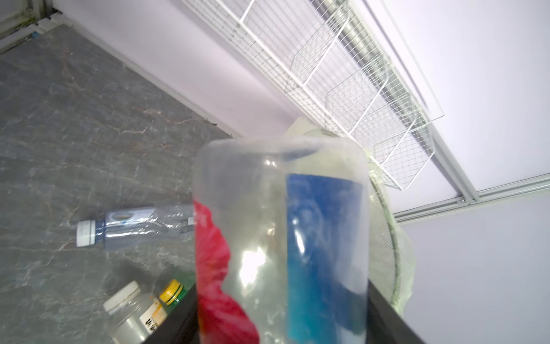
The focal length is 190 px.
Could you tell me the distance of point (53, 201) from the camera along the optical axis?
28.8 centimetres

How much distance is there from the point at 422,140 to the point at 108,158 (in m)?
0.714

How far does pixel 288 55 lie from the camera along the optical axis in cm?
41.5

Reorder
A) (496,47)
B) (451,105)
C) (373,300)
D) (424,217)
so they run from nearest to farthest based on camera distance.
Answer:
(373,300) → (496,47) → (451,105) → (424,217)

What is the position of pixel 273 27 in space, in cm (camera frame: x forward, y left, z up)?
(37.7, 1.0, 25.9)

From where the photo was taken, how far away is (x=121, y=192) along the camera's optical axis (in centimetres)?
34.5

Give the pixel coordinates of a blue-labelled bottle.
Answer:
(279, 238)

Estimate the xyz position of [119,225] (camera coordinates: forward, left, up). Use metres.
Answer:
(0.286, 0.236, -0.077)

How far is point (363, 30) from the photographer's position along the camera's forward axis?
1.136 ft

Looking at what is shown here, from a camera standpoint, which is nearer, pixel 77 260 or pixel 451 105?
pixel 77 260

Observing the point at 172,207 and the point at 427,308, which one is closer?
the point at 172,207

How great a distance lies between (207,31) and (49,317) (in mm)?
495

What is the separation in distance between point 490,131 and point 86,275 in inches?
33.81

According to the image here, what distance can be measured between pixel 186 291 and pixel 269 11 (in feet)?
1.590

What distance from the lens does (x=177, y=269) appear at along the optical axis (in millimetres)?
357

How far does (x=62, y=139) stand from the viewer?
320 mm

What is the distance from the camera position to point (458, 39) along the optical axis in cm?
35.1

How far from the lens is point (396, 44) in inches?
14.62
